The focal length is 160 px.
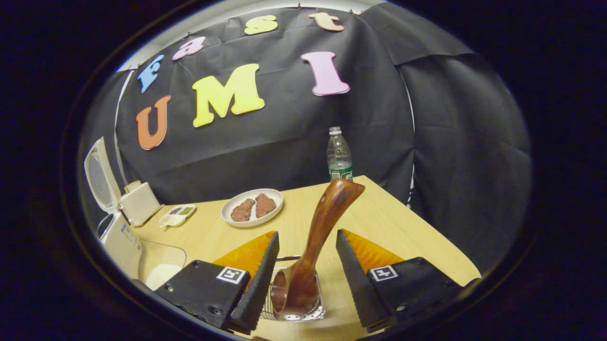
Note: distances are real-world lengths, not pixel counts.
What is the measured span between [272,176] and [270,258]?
0.560 meters

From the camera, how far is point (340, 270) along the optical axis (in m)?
0.187

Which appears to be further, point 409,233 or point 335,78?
point 335,78

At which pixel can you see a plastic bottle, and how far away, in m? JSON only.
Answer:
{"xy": [339, 156], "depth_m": 0.347}

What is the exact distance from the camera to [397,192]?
737 mm

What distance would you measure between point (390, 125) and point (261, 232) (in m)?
0.733

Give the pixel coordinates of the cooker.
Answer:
[118, 232]

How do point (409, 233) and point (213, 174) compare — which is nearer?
point (409, 233)

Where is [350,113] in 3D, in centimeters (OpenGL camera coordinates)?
(20.4, 29.9, -59.5)

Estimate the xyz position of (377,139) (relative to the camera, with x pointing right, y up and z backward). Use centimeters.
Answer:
(35.0, 18.4, -63.8)

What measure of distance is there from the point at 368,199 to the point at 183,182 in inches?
31.69

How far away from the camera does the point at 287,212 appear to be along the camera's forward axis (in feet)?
1.307

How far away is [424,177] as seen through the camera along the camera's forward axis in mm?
604

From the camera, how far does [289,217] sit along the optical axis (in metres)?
0.374

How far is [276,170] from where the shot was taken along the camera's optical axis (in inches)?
25.15

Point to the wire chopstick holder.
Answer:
(310, 313)

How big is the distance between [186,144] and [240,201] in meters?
0.434

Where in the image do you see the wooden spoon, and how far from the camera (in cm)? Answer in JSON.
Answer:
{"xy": [327, 222], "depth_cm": 10.1}

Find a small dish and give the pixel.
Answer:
[176, 213]

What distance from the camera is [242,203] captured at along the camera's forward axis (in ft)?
1.526

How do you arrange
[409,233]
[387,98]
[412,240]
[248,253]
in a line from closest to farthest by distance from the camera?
[248,253], [412,240], [409,233], [387,98]

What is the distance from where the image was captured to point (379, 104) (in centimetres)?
58.1
